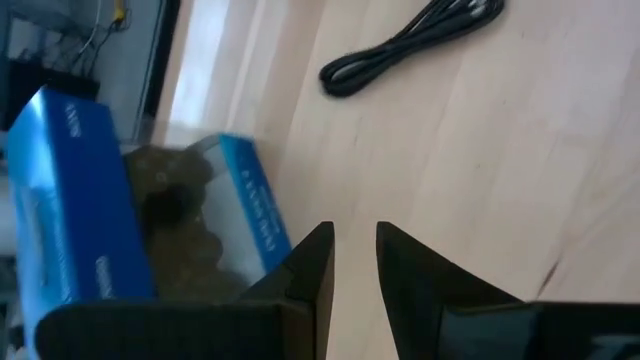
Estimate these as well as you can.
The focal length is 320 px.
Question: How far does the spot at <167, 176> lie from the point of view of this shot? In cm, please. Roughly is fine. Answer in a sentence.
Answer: From where the picture was taken, the spot at <167, 176> is about 26 cm away.

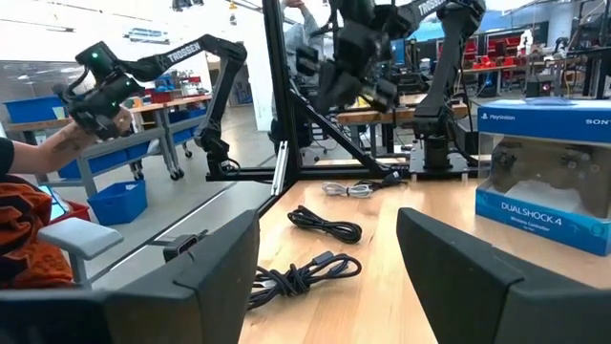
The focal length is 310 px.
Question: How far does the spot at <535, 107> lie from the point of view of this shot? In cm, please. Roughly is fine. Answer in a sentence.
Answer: From where the picture was taken, the spot at <535, 107> is about 41 cm away.

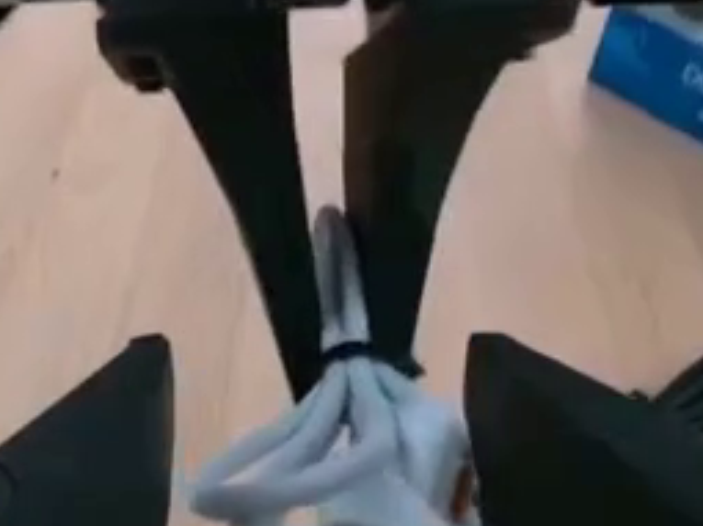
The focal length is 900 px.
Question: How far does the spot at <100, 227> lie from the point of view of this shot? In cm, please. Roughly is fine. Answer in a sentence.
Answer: From where the picture was taken, the spot at <100, 227> is about 36 cm away.

